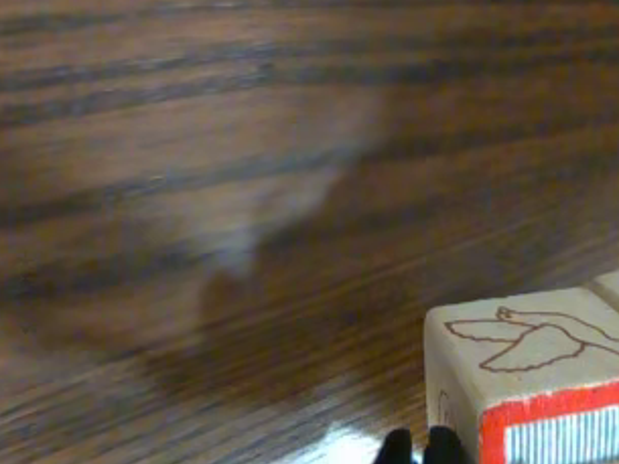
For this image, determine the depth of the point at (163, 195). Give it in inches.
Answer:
3.3 in
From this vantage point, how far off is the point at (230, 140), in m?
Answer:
0.087 m
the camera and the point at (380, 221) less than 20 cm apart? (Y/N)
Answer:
Y
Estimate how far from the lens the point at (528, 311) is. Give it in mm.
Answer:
102 mm
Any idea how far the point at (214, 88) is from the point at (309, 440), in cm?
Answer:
5.4 cm
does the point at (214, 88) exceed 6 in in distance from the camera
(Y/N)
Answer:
N
